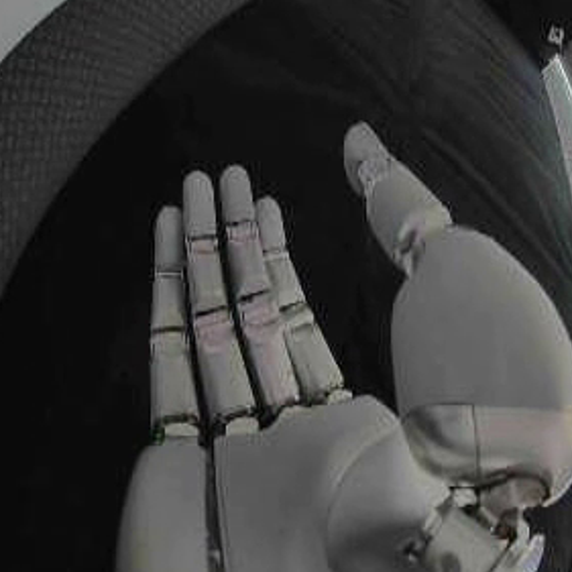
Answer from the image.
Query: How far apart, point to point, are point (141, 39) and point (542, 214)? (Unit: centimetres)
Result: 144.3
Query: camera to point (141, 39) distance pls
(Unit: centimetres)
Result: 20.0
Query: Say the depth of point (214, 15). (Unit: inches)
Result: 10.8
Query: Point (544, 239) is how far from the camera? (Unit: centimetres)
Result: 80.7
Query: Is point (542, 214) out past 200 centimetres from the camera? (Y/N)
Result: N.
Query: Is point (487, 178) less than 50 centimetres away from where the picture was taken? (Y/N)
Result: N.
